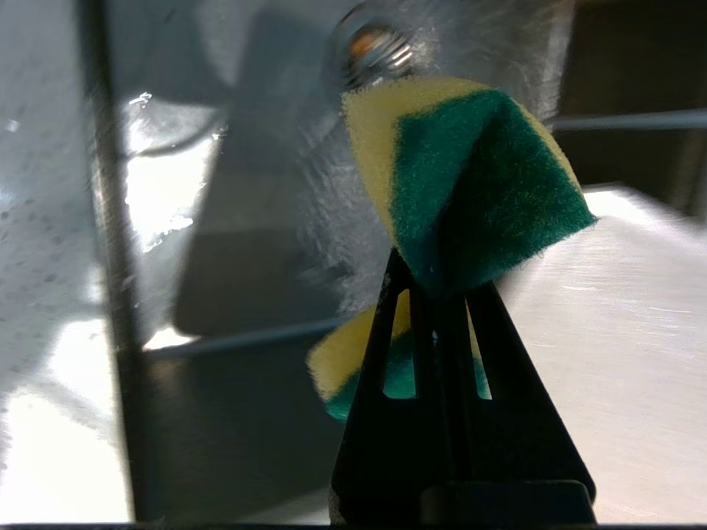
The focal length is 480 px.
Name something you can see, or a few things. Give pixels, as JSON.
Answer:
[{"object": "sponge", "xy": [463, 177]}]

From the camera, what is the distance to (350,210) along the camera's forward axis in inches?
19.94

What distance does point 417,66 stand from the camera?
20.03 inches

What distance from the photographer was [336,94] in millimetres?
474

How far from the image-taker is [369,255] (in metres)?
0.526

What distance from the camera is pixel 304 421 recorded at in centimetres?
37.8

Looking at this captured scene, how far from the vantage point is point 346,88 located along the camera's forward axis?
1.564 ft

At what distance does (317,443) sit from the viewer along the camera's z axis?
0.356 metres

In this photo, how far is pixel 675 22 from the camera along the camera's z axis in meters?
0.447
